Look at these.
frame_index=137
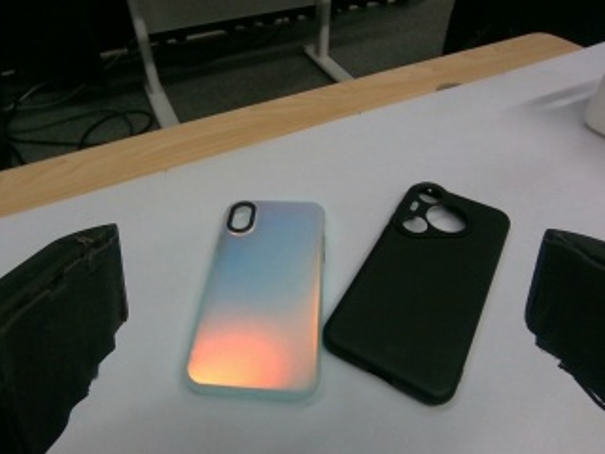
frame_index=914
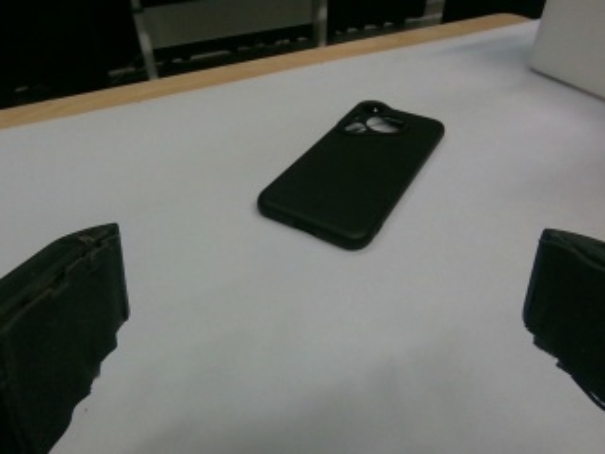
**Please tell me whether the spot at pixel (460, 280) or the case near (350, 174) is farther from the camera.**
The case near (350, 174), by depth.

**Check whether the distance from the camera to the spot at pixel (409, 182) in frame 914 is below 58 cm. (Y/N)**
Y

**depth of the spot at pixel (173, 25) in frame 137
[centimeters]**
Maybe 151.9 cm.

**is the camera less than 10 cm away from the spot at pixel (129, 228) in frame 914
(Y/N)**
N

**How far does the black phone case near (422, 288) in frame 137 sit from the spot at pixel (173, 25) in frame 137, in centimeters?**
roughly 159.2 cm

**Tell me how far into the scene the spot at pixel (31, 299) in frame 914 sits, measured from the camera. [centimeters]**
Around 6.3 cm.

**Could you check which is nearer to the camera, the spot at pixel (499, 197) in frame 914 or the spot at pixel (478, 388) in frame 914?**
The spot at pixel (478, 388) in frame 914 is closer to the camera.

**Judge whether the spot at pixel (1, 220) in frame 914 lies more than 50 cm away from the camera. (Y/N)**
N

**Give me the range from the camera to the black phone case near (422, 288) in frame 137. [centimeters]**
25.9 cm, roughly.

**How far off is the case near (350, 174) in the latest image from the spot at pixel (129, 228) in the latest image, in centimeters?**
roughly 14.7 cm

